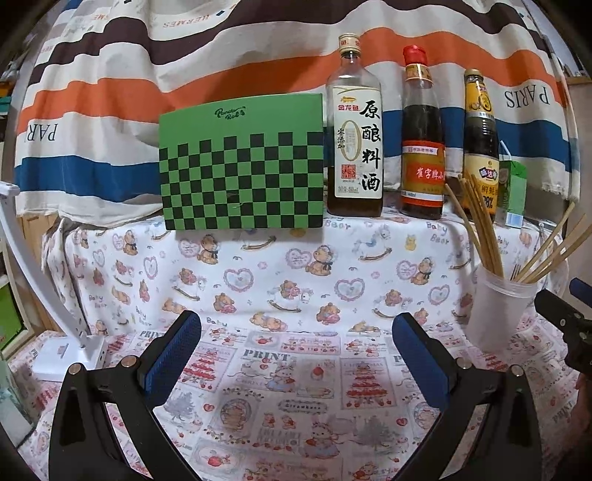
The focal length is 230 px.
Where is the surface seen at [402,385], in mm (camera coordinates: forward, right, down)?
(183, 112, 143)

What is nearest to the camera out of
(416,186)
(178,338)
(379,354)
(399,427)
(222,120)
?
(178,338)

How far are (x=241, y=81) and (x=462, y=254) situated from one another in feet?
1.276

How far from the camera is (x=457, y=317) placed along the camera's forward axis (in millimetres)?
273

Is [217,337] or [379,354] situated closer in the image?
[379,354]

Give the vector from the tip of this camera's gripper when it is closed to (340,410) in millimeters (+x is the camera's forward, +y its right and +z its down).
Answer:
(35, 42, 114)

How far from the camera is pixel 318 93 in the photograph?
6.95 inches

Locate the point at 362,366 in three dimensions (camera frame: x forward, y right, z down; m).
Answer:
(0.220, 0.076, 0.133)

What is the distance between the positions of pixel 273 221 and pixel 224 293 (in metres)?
0.118

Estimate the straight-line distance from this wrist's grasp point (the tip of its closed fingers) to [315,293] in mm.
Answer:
145

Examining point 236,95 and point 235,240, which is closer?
point 235,240

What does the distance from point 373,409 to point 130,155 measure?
1.405 ft

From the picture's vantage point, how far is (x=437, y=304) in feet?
0.881

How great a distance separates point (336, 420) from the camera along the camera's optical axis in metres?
0.154

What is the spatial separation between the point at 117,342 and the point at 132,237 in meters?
0.172

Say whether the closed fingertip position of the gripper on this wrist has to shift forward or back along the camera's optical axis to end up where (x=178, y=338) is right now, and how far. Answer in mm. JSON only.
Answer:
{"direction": "back", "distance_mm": 49}

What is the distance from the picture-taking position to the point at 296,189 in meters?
0.210

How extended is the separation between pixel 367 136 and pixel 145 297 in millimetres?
368

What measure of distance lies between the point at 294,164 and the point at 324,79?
0.705 feet

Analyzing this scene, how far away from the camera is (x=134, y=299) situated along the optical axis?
28.8 cm

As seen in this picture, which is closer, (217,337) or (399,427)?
(399,427)

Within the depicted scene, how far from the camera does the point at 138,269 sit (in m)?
0.274

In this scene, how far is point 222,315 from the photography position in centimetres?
28.4

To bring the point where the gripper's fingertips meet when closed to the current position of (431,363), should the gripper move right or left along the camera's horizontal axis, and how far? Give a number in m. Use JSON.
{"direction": "right", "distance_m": 0.051}

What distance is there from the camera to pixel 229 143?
0.642ft

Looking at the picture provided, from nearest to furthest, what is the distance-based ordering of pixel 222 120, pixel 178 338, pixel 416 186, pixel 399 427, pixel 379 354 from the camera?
pixel 178 338
pixel 399 427
pixel 222 120
pixel 379 354
pixel 416 186

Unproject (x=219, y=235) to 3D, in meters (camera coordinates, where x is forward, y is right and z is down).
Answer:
(0.251, -0.086, -0.013)
